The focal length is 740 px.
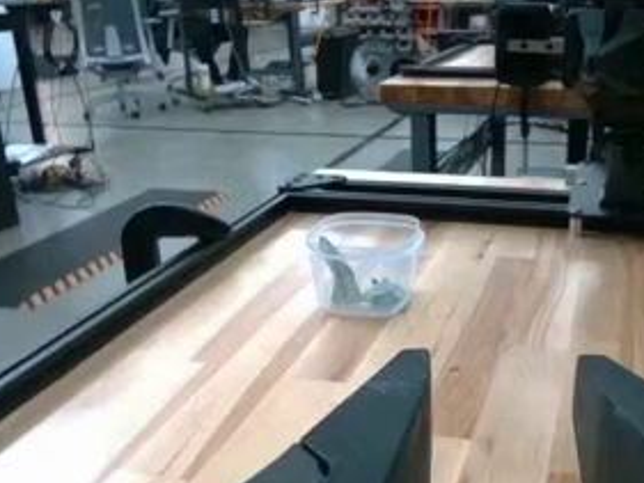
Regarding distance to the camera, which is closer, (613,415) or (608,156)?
(613,415)

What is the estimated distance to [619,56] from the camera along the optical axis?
0.492 m

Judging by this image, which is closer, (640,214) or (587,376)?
(587,376)

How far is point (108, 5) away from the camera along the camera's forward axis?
5403 millimetres

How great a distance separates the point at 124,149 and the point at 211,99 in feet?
4.019

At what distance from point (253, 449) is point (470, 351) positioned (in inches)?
6.63

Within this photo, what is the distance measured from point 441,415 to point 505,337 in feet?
0.360

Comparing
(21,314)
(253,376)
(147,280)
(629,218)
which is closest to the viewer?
(253,376)

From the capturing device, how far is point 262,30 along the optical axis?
19.246ft

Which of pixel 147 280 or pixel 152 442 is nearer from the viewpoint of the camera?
pixel 152 442

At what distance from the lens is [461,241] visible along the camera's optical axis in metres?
0.714

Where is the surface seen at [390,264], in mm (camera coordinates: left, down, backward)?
(-54, 18, -563)

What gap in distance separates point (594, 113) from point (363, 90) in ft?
16.762

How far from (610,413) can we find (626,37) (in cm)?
48.3

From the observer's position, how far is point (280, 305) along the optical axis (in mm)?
605

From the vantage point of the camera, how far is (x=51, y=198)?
425.1cm

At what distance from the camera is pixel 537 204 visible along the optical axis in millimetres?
761

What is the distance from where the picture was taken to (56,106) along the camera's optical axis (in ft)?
18.129

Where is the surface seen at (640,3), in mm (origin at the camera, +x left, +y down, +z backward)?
(-237, -178, -526)

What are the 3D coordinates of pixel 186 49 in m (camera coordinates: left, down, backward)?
(0.955, -1.402, -5.690)

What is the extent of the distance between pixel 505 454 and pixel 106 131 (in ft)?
17.369

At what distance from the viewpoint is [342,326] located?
0.559m

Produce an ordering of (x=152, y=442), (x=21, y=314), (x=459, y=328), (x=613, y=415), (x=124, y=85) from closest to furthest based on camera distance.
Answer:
(x=613, y=415) < (x=152, y=442) < (x=459, y=328) < (x=21, y=314) < (x=124, y=85)
